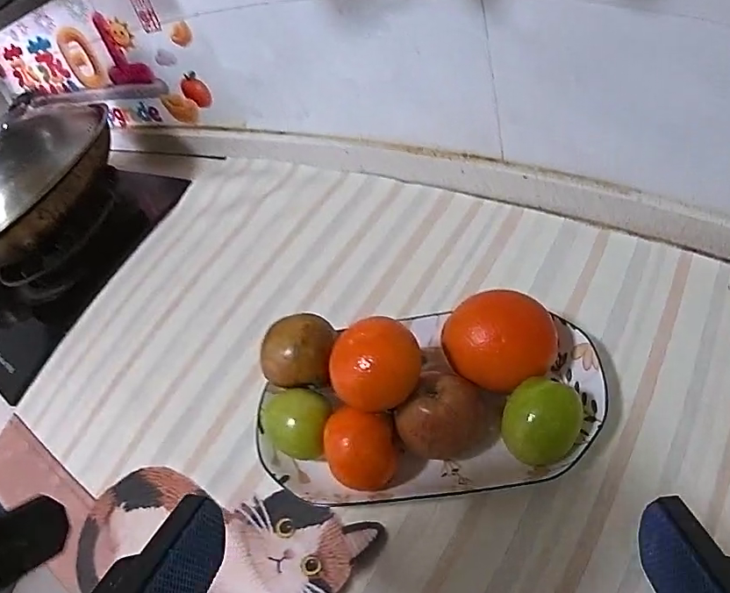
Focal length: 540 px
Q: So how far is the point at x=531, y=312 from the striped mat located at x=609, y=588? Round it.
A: about 20 cm
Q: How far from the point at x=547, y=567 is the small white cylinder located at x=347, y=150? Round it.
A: no small white cylinder in this image
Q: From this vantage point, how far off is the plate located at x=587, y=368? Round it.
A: about 39 cm
